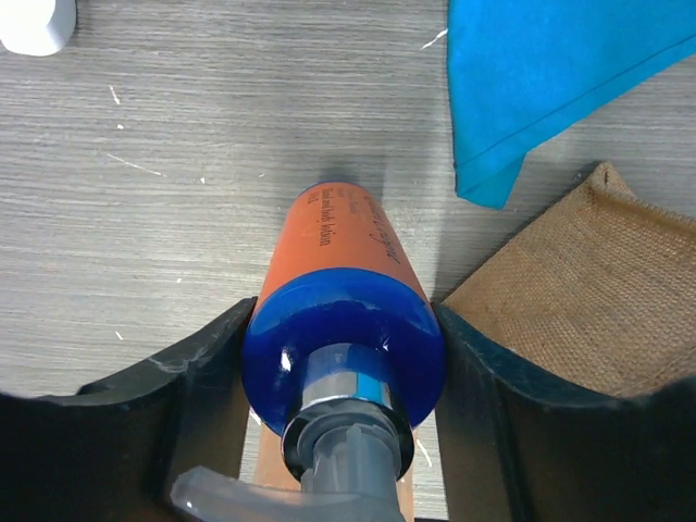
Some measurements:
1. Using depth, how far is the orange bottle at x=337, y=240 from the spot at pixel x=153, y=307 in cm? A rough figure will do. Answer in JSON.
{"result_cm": 21}
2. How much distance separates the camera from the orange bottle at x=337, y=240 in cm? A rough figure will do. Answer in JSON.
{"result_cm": 14}
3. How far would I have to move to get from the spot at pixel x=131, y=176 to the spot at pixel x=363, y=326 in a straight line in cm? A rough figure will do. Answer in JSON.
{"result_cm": 22}
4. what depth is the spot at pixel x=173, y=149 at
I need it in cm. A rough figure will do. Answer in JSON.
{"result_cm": 25}
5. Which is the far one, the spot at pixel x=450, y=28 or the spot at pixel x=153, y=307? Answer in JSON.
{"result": "spot at pixel x=153, y=307"}
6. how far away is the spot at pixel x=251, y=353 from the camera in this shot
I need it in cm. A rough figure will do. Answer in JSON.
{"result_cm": 11}
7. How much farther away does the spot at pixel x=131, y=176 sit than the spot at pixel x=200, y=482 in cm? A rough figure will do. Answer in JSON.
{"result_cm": 19}
